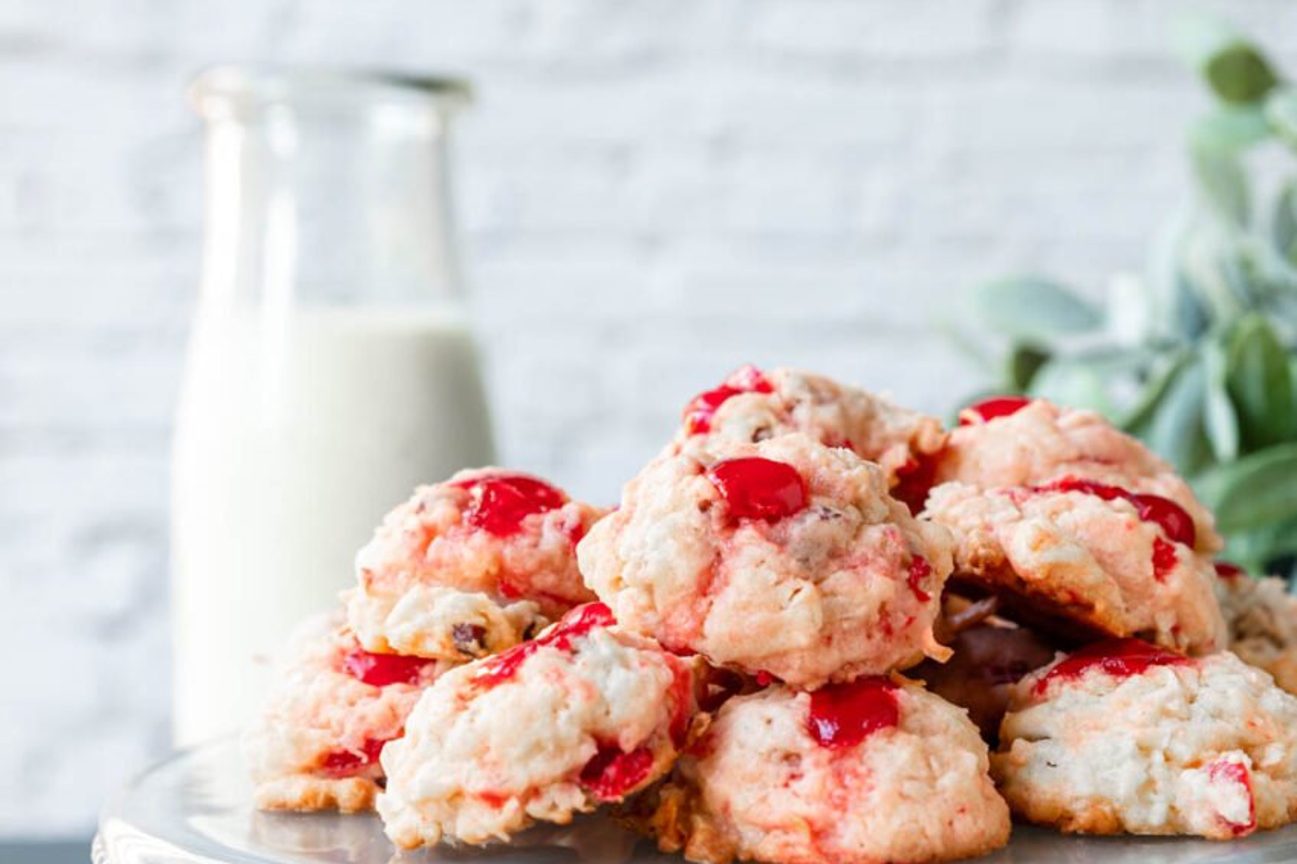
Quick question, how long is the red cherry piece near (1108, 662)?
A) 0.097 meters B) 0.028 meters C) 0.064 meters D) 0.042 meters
B
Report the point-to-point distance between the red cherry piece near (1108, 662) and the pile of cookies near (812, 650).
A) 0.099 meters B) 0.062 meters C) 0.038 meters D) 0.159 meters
B
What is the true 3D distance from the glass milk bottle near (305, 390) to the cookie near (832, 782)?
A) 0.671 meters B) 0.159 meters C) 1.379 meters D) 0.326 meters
D
